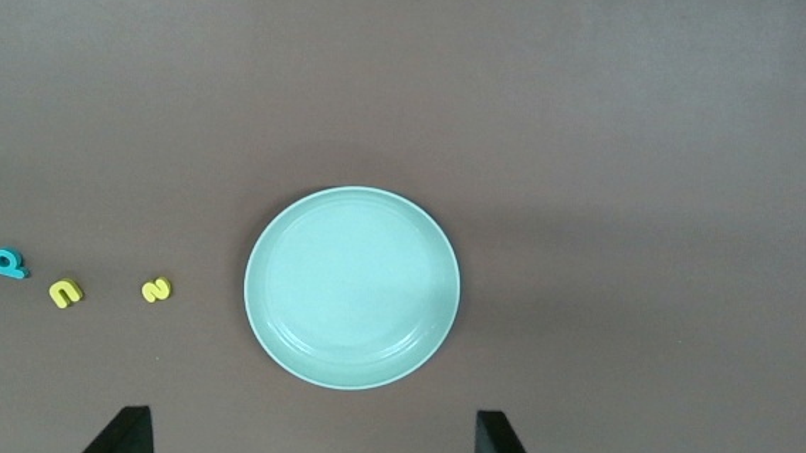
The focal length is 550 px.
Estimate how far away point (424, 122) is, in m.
0.49
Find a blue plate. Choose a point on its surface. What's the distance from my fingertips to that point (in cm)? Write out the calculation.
Where the fingertips would meet: pixel (319, 422), depth: about 16.4 cm
Blue plate: pixel (354, 270), depth: about 52.3 cm
Forward = object depth - fingertip depth = 52.3 - 16.4 = 35.9 cm
Right of the fingertips: about 0.9 cm
Down from the fingertips: about -1.4 cm
Distance = sqrt(forward^2 + right^2 + down^2) = sqrt(35.9^2 + 0.9^2 + (-1.4)^2) = 35.9 cm
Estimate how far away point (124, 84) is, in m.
0.47
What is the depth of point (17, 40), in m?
0.46
